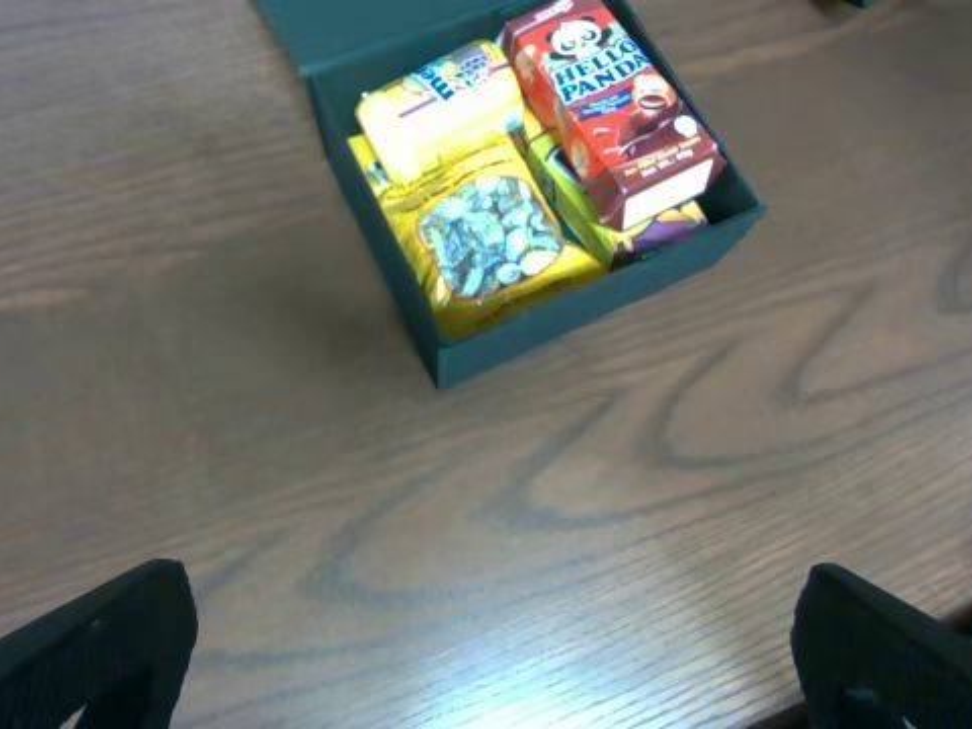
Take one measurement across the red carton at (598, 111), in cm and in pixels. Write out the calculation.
Real size ≈ 6.3 cm
Opposite edges: (558, 136), (659, 75)
Size in pixels = √((659 - 558)² + (136 - 75)²) = 118 px
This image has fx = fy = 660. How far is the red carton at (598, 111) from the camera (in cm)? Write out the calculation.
Distance from the camera = focal length · real size / size in pixels = 660 · 6.3 / 118 = 35.2 cm
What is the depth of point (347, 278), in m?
0.417
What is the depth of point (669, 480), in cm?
39.6
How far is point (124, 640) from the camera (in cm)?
7.9
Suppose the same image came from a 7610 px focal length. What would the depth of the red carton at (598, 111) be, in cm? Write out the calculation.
Distance from the camera = focal length · real size / size in pixels = 7610 · 6.3 / 118 = 406.3 cm
